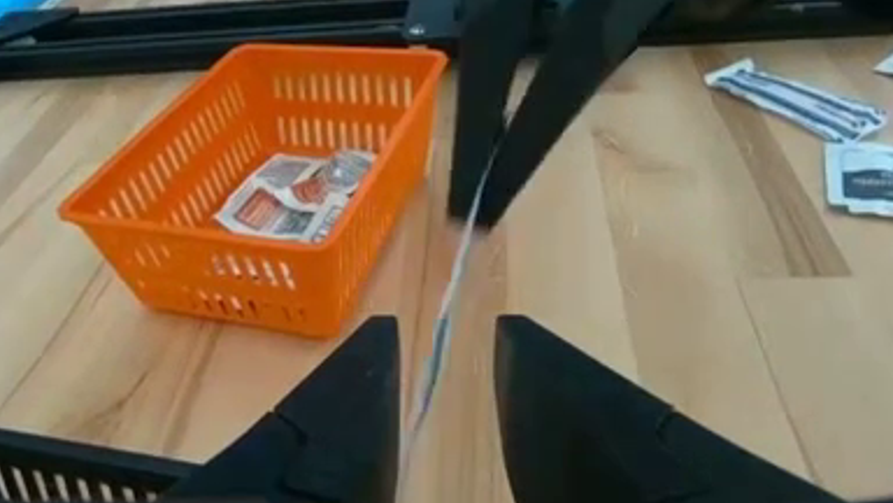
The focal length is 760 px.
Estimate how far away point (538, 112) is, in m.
0.14
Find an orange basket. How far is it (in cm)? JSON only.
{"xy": [291, 98], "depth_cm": 39.6}
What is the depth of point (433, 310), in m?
0.30
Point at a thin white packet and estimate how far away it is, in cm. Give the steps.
Position in the image: (833, 115)
Edges: (717, 72), (874, 132)
Span in the image = sqrt((874 - 717)^2 + (132 - 72)^2) = 168 px
Real span ≈ 8.8 cm
Depth = focal length * real span / span in the image = 760 * 8.8 / 168 = 39.8 cm
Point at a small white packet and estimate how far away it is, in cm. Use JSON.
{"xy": [884, 180], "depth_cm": 33.7}
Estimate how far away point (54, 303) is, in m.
0.33
